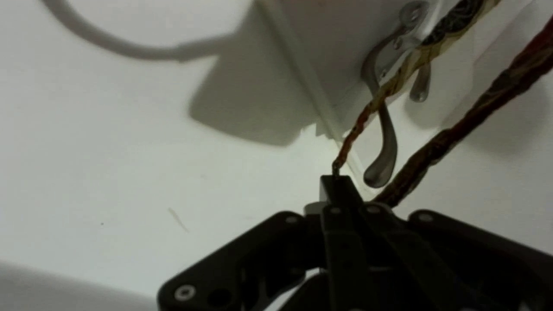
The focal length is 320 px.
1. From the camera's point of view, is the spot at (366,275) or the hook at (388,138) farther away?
hook at (388,138)
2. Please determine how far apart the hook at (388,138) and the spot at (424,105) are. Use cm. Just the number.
11.9
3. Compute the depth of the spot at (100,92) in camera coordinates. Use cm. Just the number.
13.1
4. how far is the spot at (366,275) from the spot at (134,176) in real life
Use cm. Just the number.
12.3
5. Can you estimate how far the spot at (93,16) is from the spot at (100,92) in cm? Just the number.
2.9
